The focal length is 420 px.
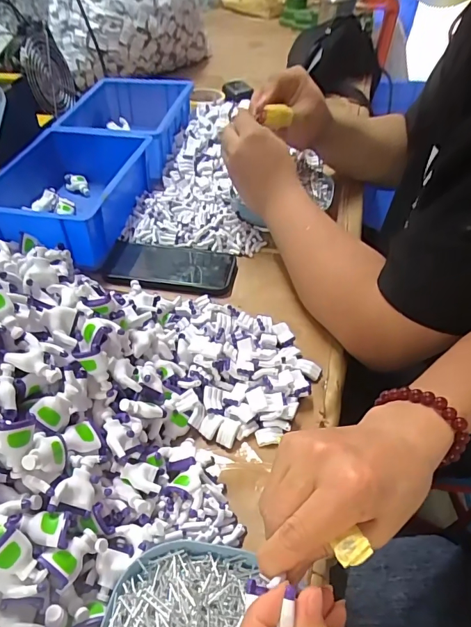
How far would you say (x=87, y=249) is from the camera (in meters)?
0.57

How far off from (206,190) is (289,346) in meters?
0.37

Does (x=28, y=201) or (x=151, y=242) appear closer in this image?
(x=151, y=242)

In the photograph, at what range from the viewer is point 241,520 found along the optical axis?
32.2 cm

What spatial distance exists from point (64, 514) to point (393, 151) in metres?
0.73

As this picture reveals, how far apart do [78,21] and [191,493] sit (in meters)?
1.32

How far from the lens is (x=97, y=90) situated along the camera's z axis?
3.358 ft

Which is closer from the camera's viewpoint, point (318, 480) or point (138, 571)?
point (318, 480)

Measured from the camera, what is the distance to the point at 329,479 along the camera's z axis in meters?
0.19

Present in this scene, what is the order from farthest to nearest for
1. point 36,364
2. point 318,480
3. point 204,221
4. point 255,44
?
point 255,44
point 204,221
point 36,364
point 318,480

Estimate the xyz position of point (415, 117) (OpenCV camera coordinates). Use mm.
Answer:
(268, -274, 774)

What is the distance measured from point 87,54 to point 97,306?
1.10 meters

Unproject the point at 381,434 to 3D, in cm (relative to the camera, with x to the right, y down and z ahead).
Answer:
(8.0, 6.9, 22.8)

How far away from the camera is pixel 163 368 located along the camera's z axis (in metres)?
0.40

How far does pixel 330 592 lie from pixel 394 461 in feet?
0.24

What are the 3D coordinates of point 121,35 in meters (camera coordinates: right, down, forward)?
(-0.301, -0.664, 1.264)

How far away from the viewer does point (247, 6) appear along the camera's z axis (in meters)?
2.18

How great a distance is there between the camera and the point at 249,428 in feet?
1.24

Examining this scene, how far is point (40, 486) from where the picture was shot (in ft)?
0.82

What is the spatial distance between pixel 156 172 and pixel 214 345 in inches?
17.99

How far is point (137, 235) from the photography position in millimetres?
638

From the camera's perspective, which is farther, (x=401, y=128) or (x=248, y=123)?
(x=401, y=128)

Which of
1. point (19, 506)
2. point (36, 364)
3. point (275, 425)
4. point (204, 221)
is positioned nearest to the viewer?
point (19, 506)
